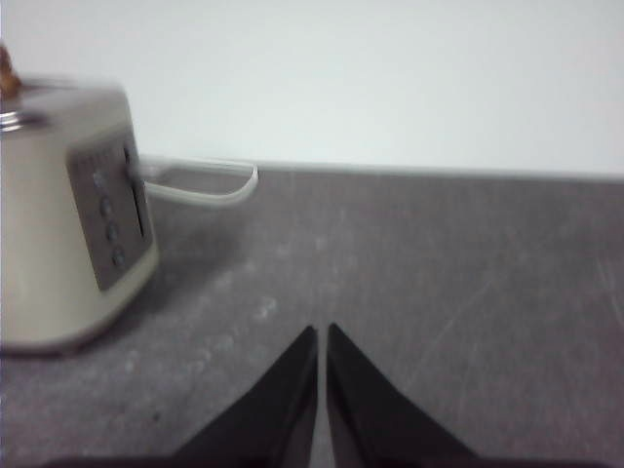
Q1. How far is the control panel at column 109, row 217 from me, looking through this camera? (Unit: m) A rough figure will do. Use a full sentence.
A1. Along the camera's viewing axis, the control panel at column 109, row 217 is 0.32 metres out.

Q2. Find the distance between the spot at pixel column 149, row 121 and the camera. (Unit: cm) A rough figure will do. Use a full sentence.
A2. The distance between the lens and the spot at pixel column 149, row 121 is 75 centimetres.

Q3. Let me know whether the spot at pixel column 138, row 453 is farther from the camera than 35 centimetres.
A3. no

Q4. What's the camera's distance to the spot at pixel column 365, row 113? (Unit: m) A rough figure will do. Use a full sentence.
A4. From the lens, the spot at pixel column 365, row 113 is about 0.69 metres away.

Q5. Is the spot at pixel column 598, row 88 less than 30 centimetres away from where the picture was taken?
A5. no

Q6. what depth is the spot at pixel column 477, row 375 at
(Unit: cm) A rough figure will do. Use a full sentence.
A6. Looking through the camera, the spot at pixel column 477, row 375 is about 31 centimetres away.

